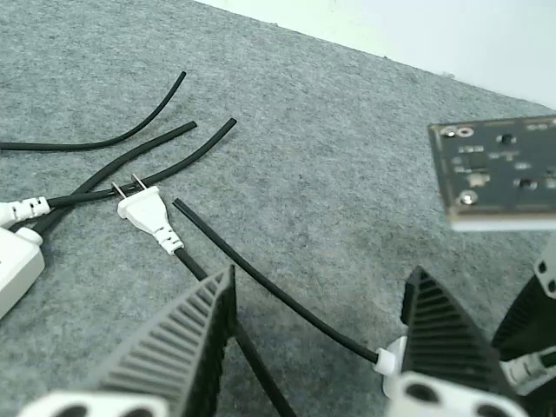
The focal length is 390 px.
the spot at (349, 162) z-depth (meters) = 0.251
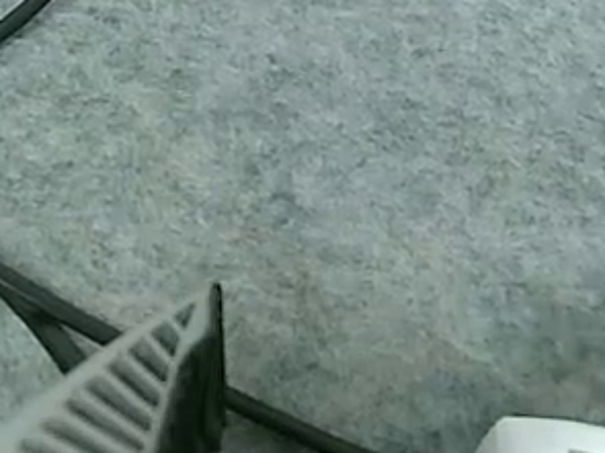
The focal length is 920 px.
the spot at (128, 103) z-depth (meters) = 0.213
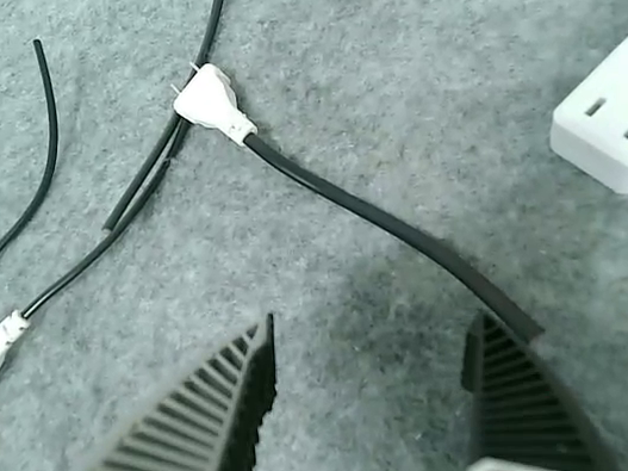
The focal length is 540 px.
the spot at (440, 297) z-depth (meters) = 0.147
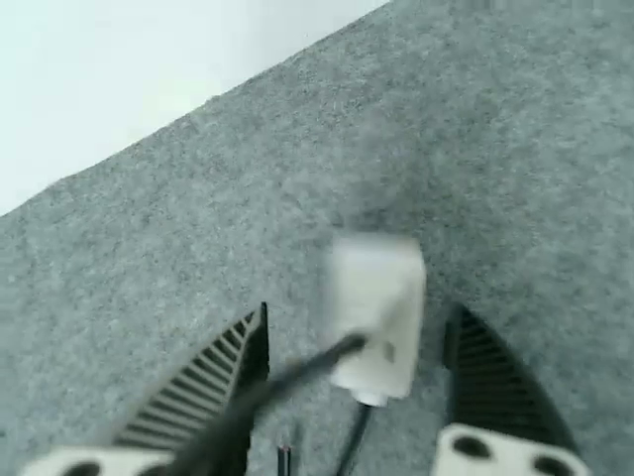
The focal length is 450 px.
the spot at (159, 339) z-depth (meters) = 0.235
